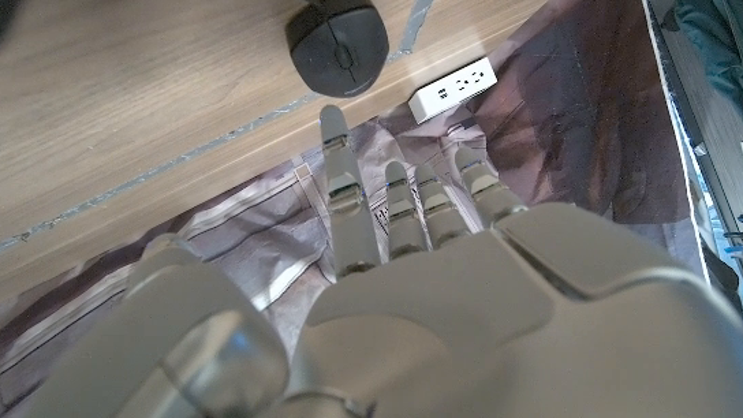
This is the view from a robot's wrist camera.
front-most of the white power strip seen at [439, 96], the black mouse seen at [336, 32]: The black mouse.
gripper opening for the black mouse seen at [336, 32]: 5.3 cm.
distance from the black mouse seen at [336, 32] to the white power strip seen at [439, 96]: 37.1 cm.
